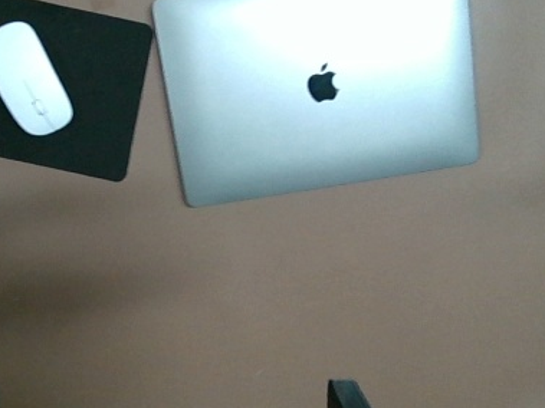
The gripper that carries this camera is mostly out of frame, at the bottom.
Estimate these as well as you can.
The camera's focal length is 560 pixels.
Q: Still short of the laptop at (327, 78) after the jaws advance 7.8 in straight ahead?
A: Yes.
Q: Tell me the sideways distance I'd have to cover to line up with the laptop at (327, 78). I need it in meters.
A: 0.134 right
